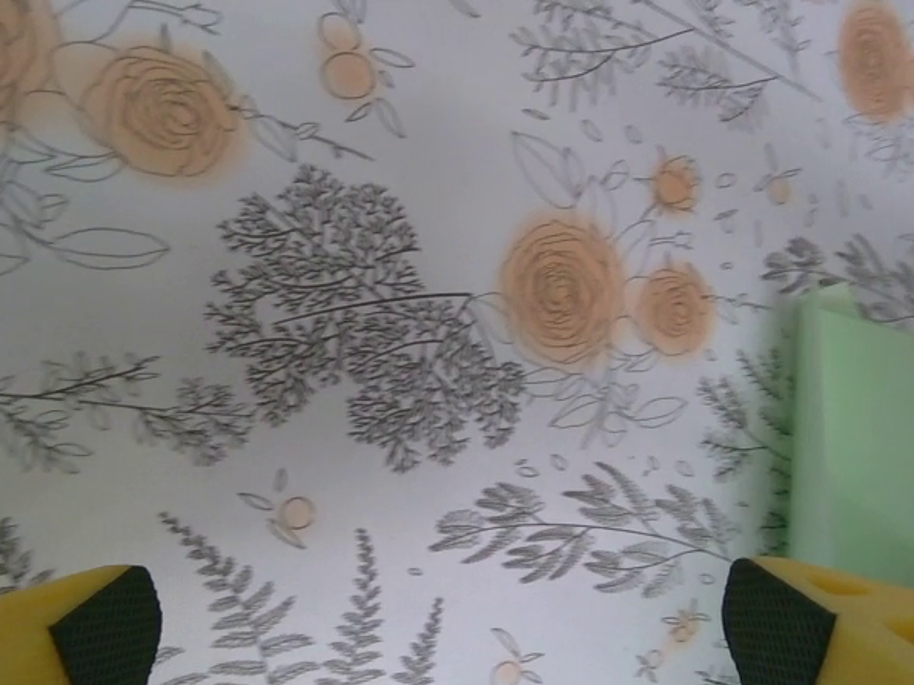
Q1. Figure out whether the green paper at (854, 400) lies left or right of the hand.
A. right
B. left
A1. A.

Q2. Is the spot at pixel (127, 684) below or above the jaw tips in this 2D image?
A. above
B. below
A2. B.

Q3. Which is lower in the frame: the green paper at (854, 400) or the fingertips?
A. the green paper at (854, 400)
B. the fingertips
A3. B.

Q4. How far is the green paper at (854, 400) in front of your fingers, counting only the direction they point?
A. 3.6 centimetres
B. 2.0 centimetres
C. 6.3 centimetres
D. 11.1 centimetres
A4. D.

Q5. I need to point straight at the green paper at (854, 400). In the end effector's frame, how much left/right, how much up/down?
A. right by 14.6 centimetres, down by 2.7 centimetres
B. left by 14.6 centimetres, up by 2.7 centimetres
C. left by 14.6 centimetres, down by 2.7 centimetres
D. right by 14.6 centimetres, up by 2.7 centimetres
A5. A.

